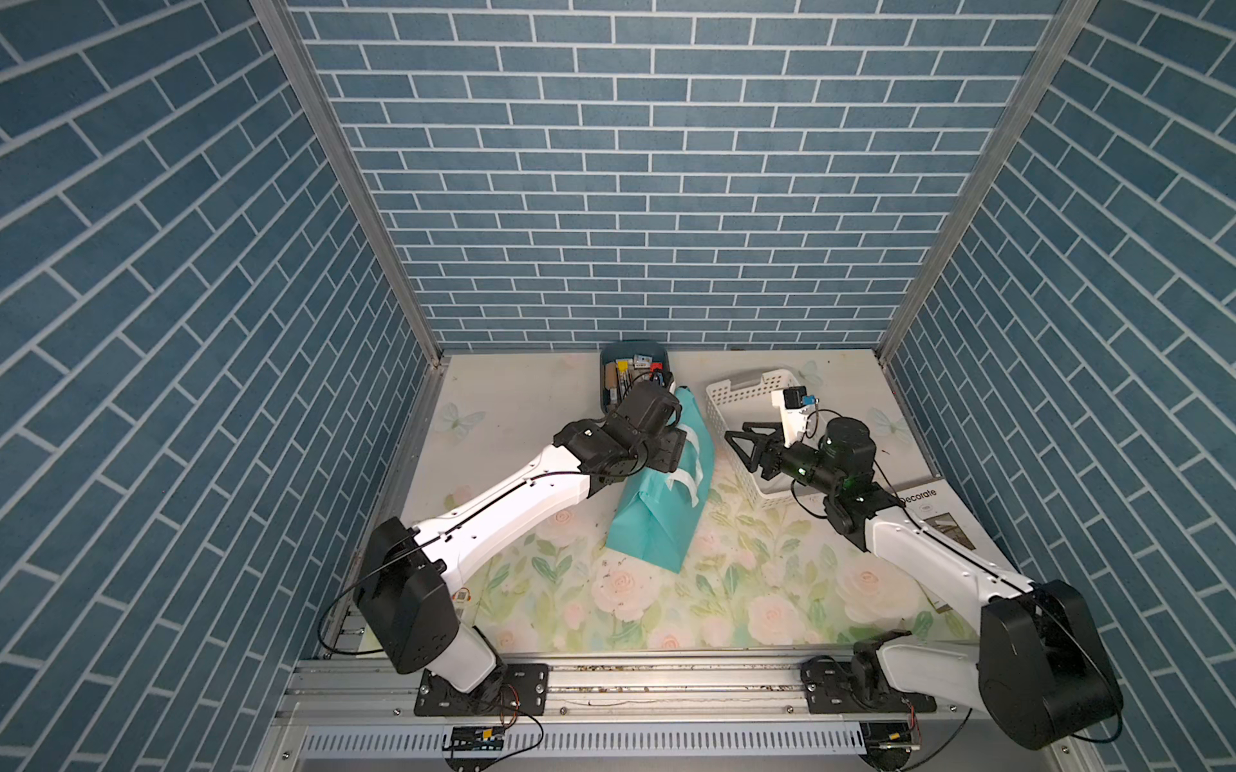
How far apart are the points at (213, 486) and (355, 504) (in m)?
0.33
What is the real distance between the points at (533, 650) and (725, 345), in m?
0.83
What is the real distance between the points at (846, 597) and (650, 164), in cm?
87.8
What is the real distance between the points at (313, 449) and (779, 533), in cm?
85.6
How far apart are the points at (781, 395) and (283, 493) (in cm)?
79.4
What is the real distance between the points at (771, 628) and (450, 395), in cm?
87.0
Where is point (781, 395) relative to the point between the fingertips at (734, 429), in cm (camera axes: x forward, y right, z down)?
-8.3, 5.6, -5.8
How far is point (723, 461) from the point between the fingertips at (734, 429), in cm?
22.9
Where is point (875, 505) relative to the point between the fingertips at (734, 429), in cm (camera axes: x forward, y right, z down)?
-18.7, 15.1, 8.8
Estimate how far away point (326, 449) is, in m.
0.85
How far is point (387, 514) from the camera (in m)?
0.97
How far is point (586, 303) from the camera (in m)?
1.16
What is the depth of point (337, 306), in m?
0.88
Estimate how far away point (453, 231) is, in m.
1.01
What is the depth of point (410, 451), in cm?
106.7
